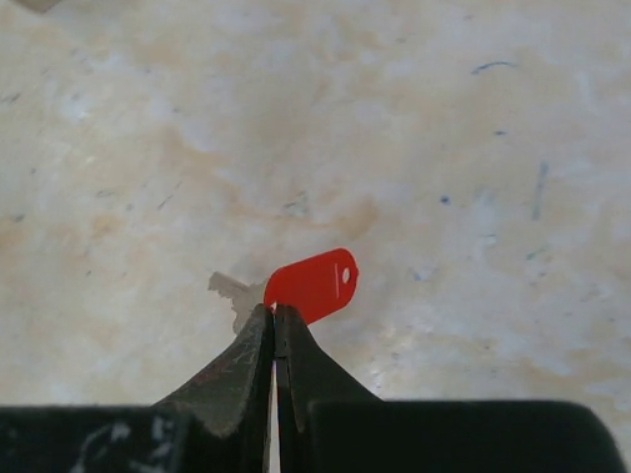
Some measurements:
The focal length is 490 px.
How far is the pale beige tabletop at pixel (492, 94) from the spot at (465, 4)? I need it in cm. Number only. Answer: 3.9
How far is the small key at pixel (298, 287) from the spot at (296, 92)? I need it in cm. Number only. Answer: 8.7
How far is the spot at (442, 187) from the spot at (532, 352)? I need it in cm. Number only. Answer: 8.1
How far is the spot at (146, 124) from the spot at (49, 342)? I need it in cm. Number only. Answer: 11.0
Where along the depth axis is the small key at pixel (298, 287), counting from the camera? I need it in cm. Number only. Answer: 17.5
